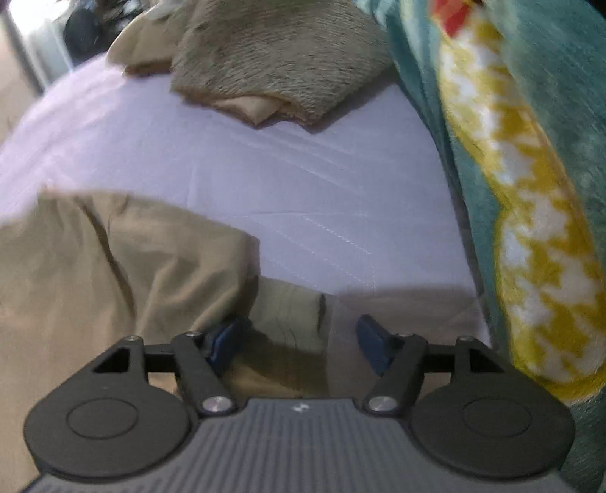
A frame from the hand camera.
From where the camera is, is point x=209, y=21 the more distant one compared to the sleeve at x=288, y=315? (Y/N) Y
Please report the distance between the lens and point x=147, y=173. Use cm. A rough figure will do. I'd say 21cm.
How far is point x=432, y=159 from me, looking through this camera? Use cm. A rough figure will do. Looks like 24cm.
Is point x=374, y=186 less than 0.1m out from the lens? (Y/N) N
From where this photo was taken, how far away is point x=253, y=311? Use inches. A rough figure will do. Close to 6in.
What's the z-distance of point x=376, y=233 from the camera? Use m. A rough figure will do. It's 0.20m away.
